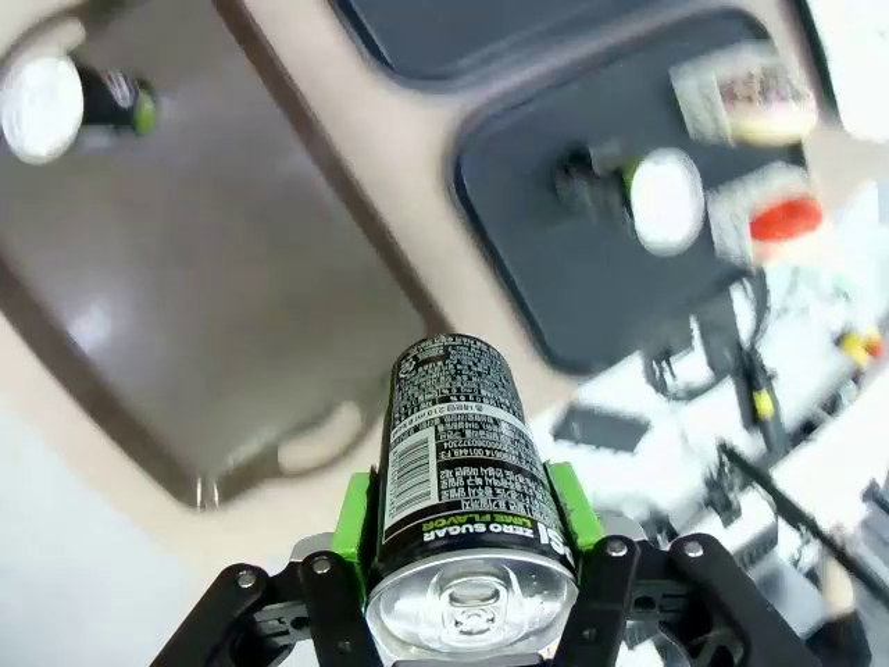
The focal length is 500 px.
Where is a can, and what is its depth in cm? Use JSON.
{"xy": [474, 570], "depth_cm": 10.0}
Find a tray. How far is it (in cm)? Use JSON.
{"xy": [597, 299], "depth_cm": 41.7}
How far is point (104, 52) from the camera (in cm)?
24.7
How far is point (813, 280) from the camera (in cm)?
66.2
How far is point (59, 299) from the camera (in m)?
0.311
